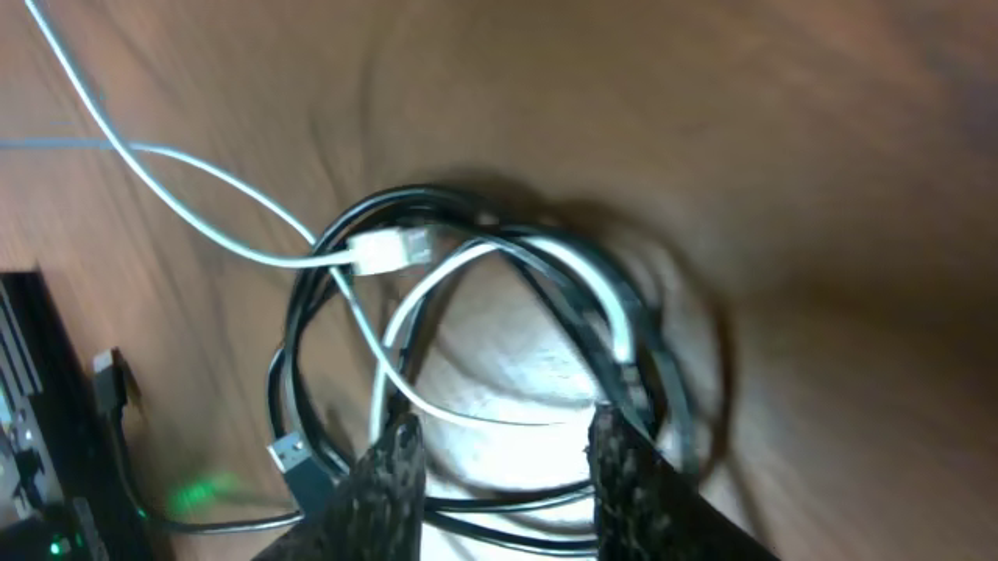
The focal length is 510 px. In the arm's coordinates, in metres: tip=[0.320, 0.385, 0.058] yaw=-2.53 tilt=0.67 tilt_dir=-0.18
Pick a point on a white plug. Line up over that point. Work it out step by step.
White plug: at (390, 246)
Going straight down, the gripper lands at: (598, 403)
Gap right in the image ~ -0.068 m
Gap up in the image ~ 0.049 m
Image right, in the arm's axes = (cos(yaw), sin(yaw)) = (cos(-2.53), sin(-2.53)) = (-0.819, -0.574)
Image up, in the arm's axes = (-sin(yaw), cos(yaw)) = (0.574, -0.819)
Move = gap right * image right + gap up * image up = -0.068 * (-0.819, -0.574) + 0.049 * (0.574, -0.819) = (0.084, -0.001) m
Goal = tip + move = (0.320, 0.385) + (0.084, -0.001) = (0.404, 0.384) m
Distance to move = sqrt(0.084**2 + (-0.001)**2) = 0.084 m
Already lined up (within 0.02 m)? 0.084 >= 0.02, so no
